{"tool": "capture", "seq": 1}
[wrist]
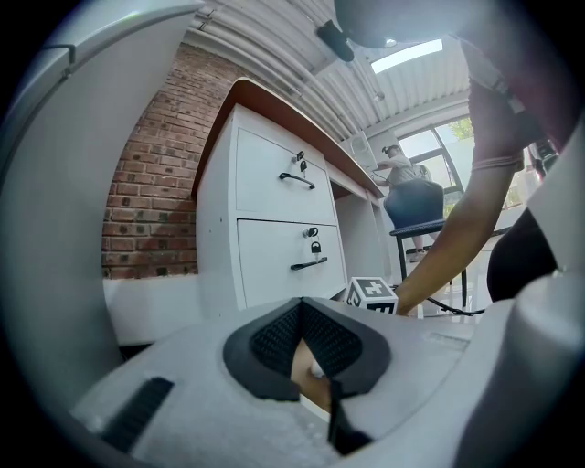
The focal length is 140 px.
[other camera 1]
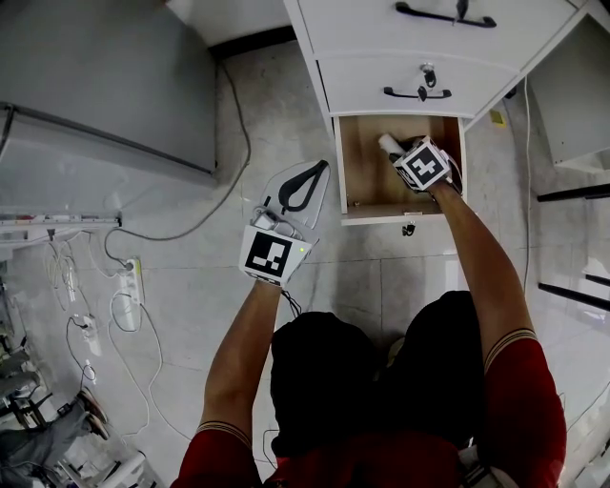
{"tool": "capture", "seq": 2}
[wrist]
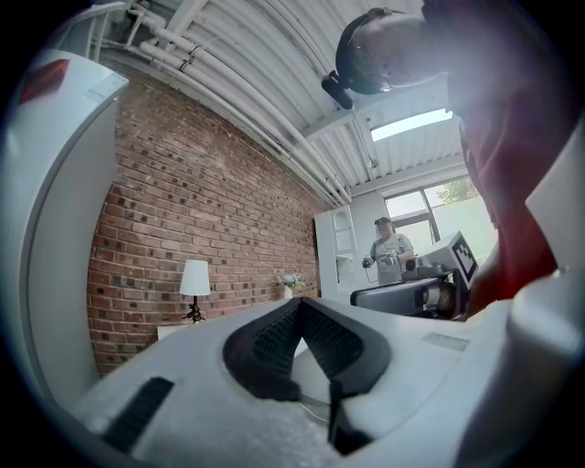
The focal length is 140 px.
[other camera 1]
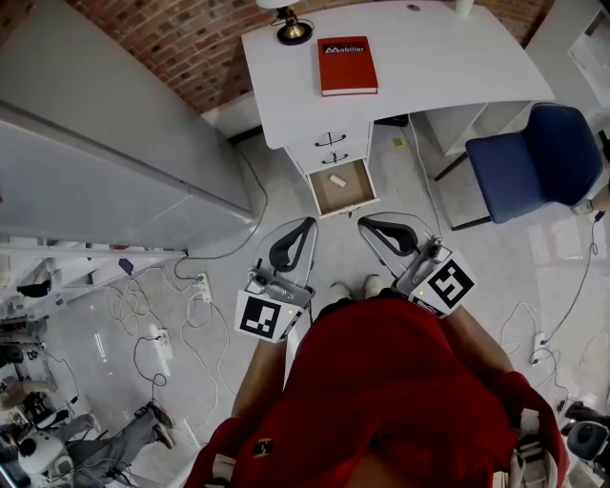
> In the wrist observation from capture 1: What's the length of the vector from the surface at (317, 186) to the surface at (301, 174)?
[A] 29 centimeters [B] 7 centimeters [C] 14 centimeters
[B]
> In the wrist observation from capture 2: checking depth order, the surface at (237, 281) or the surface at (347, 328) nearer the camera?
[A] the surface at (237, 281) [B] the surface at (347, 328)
[B]
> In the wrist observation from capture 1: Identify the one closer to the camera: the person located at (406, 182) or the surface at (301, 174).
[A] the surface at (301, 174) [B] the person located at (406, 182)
[A]
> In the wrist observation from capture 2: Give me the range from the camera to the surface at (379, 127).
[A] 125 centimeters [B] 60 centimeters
[A]
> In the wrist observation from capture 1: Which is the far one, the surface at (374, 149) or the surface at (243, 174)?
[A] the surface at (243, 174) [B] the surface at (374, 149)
[B]
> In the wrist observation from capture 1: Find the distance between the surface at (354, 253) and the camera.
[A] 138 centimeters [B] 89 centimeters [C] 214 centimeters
[B]
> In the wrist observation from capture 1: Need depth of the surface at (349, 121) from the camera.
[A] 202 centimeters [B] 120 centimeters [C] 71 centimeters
[A]
